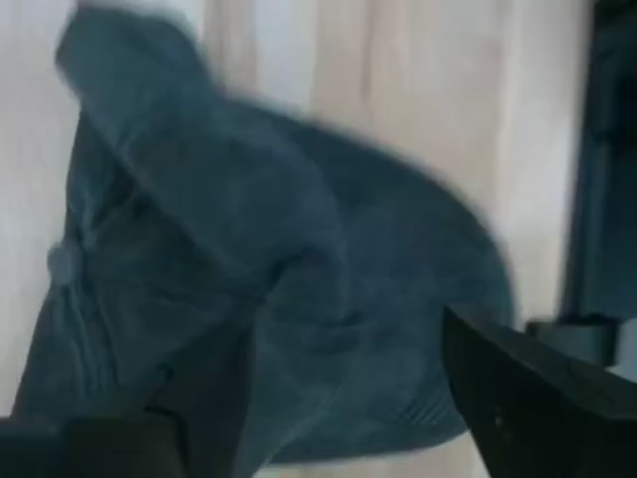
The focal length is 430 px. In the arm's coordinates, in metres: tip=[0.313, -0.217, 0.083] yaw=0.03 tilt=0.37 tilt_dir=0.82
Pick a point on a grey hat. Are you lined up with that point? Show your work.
Grey hat: at (262, 266)
Where the gripper would land: (312, 295)
Gap right in the picture ≈ -0.016 m
Gap up in the picture ≈ 0.009 m
Picture right, in the arm's axes = (cos(yaw), sin(yaw)) = (cos(0.03), sin(0.03)) = (1.000, 0.030)
Picture up, in the arm's axes = (-sin(yaw), cos(yaw)) = (-0.030, 1.000)
Move = gap right × picture right + gap up × picture up = -0.016 × (1.000, 0.030) + 0.009 × (-0.030, 1.000) = (-0.016, 0.009) m
Goal = tip + move = (0.313, -0.217) + (-0.016, 0.009) = (0.297, -0.208) m
Distance to move = √((-0.016)² + 0.009²) = 0.018 m
Lined up (within 0.02 m)? 0.018 < 0.02, so yes
